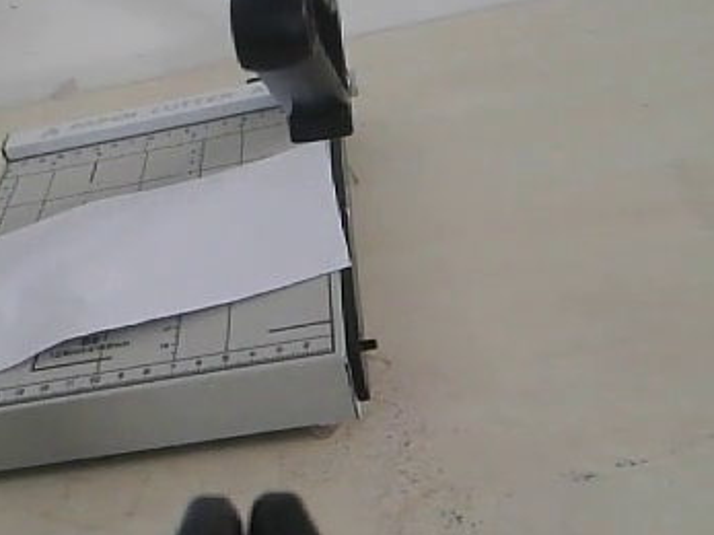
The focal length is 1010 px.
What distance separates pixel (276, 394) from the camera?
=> approximately 36 cm
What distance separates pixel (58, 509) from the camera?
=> approximately 37 cm
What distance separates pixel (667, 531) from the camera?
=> approximately 32 cm
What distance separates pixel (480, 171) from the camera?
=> approximately 51 cm
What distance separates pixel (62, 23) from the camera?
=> approximately 66 cm
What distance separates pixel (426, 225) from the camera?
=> approximately 48 cm
